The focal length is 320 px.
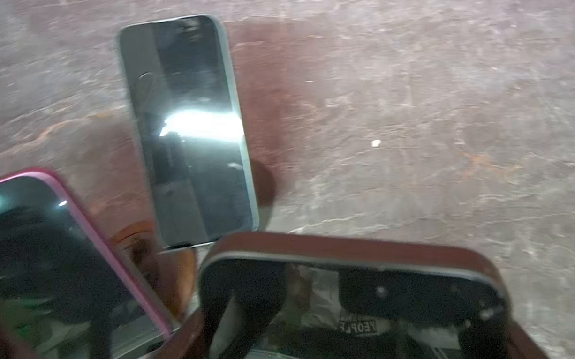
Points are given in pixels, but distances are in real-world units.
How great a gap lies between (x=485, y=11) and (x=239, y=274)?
388 millimetres

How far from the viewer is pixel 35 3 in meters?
0.460

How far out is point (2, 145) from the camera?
39.1 cm

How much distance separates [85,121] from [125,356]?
0.233 metres

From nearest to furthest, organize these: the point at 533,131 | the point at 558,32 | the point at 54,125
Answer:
the point at 533,131, the point at 558,32, the point at 54,125

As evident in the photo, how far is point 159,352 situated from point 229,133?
0.518 ft

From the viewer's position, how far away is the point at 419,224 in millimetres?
264

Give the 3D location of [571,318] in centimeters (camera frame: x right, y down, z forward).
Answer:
(21.4, 9.9, 22.1)

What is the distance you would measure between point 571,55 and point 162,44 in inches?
15.14

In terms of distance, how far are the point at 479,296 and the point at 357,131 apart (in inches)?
9.78

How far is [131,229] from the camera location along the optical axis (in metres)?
0.316

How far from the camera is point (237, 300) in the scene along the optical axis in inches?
3.22

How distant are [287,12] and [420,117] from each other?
0.203 metres

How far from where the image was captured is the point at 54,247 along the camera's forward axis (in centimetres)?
21.4

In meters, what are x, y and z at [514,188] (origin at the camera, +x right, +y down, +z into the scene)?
(0.201, 0.008, 0.253)

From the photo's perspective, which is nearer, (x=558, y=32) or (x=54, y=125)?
(x=558, y=32)

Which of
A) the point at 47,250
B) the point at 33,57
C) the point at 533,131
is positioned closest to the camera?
the point at 47,250

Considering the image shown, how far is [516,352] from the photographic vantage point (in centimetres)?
6.8

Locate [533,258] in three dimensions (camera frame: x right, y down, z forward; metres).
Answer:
(0.199, 0.060, 0.237)

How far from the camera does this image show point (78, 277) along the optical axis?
226mm

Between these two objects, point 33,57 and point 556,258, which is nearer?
point 556,258

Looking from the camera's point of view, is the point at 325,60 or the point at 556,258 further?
the point at 325,60

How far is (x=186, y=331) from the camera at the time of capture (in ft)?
0.291
